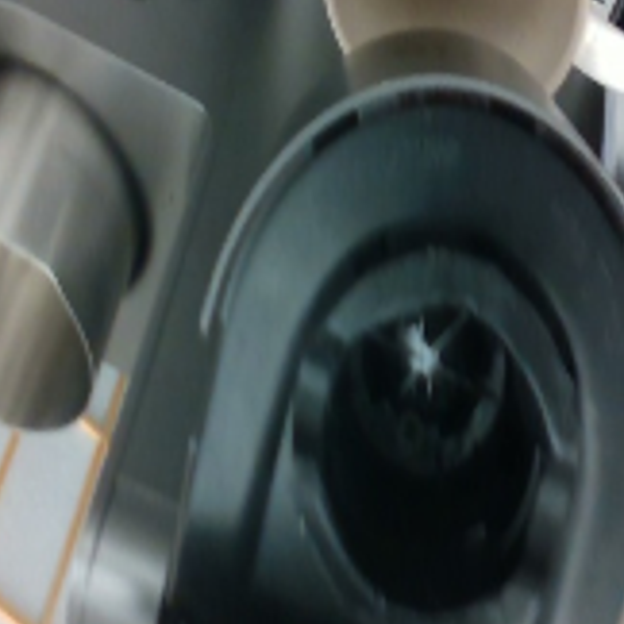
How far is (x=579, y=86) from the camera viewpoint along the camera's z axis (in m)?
0.42

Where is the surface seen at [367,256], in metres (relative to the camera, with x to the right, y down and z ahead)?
(0.012, -0.008, 0.200)

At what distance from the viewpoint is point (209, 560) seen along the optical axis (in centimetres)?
22.0

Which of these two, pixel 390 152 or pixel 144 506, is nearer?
pixel 390 152

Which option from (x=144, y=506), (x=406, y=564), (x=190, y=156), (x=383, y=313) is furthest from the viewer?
(x=190, y=156)

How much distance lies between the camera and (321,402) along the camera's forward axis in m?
0.20

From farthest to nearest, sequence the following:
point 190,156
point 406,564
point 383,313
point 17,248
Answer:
point 190,156 → point 17,248 → point 406,564 → point 383,313

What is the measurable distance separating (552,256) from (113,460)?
15.8cm

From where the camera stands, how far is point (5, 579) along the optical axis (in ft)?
2.29

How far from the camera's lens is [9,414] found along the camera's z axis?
41.3 cm

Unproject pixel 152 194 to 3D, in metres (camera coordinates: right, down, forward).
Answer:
(-0.067, -0.033, 0.397)

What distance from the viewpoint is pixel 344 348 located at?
0.20 m

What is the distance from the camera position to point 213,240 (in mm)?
341

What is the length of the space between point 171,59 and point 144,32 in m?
0.01

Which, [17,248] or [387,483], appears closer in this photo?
[387,483]

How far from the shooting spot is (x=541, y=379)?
19.8cm

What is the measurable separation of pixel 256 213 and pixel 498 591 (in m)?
0.08

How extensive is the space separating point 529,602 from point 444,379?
0.04m

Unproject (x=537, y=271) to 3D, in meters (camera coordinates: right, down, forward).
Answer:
(0.047, -0.006, 0.198)

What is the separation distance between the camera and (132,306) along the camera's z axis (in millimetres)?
430

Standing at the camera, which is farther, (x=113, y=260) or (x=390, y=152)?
(x=113, y=260)

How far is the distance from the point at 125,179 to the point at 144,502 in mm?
128

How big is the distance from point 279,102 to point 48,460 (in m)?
0.43
